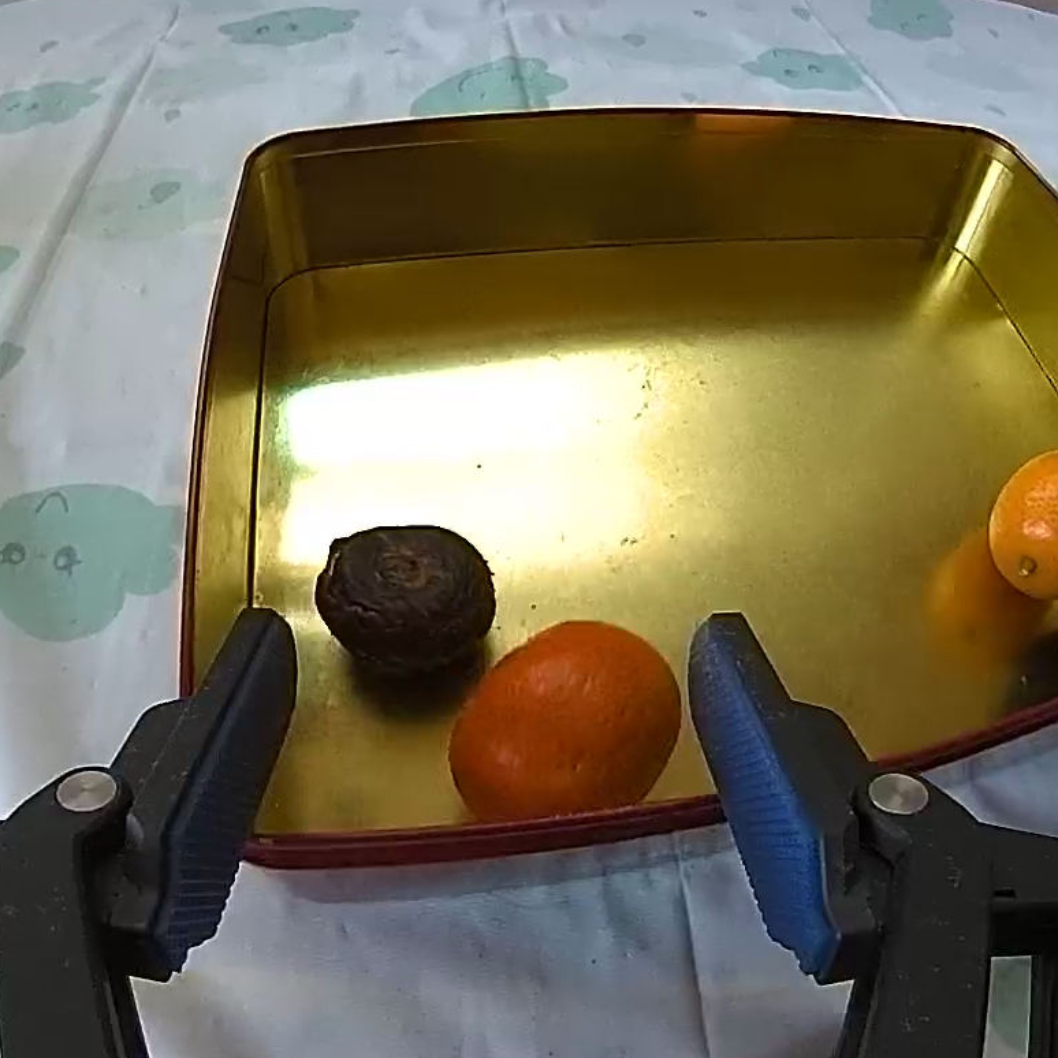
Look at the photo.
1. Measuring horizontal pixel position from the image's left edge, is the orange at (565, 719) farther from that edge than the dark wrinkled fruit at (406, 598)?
yes
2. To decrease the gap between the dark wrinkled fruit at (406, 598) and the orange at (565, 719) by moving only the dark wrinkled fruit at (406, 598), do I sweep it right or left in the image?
right
